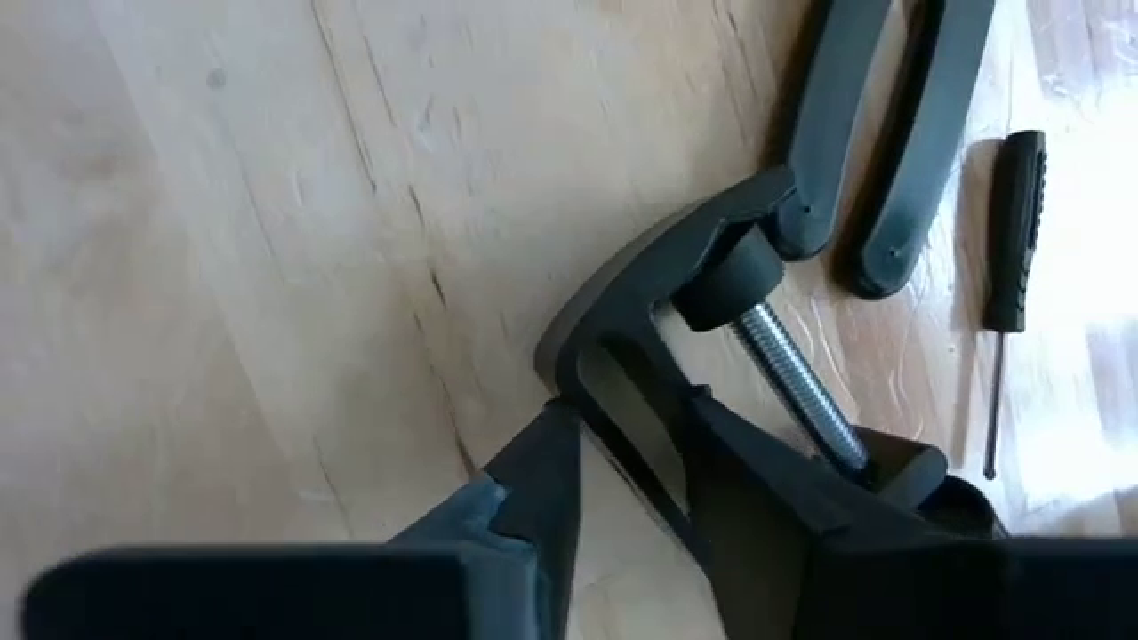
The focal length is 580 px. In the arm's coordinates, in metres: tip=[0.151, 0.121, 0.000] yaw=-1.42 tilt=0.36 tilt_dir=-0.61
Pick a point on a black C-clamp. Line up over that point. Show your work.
Black C-clamp: at (726, 281)
Spot straight below the gripper: (635, 419)
Offset right in the picture: about 0.013 m
Offset up in the picture: about 0.026 m
Picture right, in the arm's axes = (cos(yaw), sin(yaw)) = (cos(-1.42), sin(-1.42)) = (0.150, -0.989)
Picture up, in the arm's axes = (-sin(yaw), cos(yaw)) = (0.989, 0.150)
Move = offset right * picture right + offset up * picture up = 0.013 * (0.150, -0.989) + 0.026 * (0.989, 0.150) = (0.028, -0.009) m
Target = tip + move = (0.151, 0.121) + (0.028, -0.009) = (0.179, 0.112) m
Distance to move = sqrt(0.028^2 + (-0.009)^2) = 0.029 m
Already lined up (within 0.02 m)? 0.029 >= 0.02, so no
